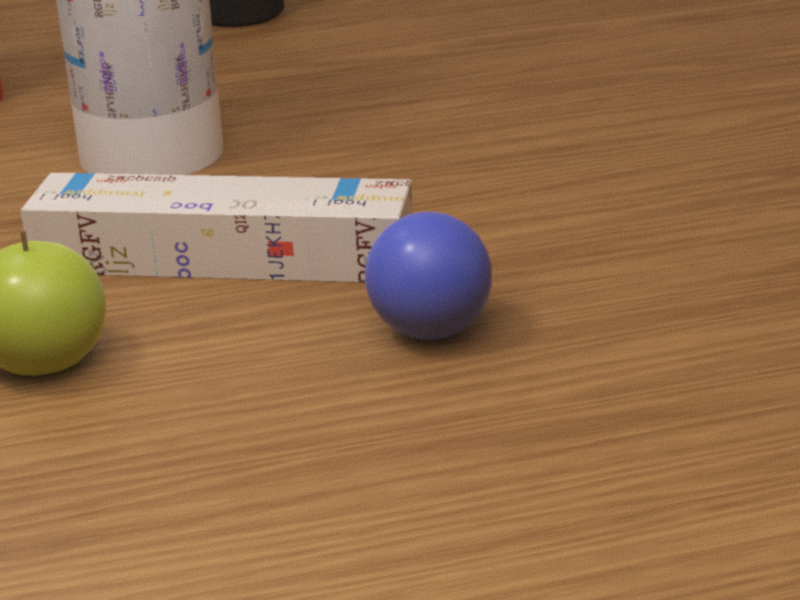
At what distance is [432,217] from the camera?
75.1 centimetres

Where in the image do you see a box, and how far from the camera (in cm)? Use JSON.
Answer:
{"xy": [217, 224], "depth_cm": 82.2}

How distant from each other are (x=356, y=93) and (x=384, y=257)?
1.131 feet

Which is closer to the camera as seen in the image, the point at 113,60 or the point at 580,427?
the point at 580,427

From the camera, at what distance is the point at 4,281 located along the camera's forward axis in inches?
28.51

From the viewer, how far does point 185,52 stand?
929 mm

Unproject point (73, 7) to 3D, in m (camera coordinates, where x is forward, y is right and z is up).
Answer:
(0.913, -0.185, 0.166)

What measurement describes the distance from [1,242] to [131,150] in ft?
0.331

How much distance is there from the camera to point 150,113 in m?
0.933

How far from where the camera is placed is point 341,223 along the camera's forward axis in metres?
0.812

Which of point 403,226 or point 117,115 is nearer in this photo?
point 403,226

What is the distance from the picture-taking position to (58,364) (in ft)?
2.425

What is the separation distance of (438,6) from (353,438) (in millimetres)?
599

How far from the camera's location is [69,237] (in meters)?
0.837

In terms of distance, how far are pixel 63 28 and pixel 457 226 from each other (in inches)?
12.27

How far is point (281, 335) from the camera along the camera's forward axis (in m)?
0.781

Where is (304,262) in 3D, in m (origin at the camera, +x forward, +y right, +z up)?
(0.825, -0.049, 0.019)
